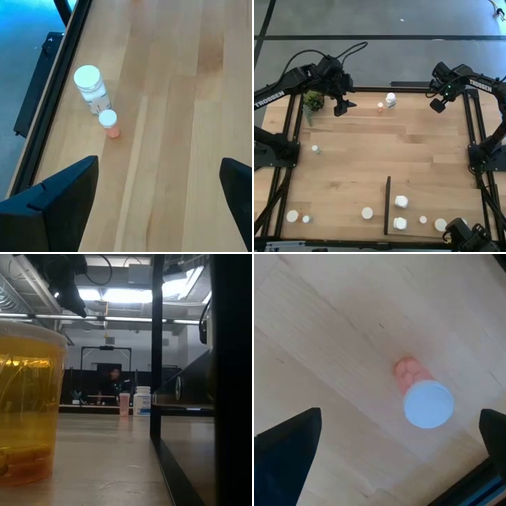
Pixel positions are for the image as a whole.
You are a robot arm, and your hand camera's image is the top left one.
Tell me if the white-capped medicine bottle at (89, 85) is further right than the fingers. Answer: no
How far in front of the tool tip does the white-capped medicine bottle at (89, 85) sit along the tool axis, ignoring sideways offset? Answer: 230 mm
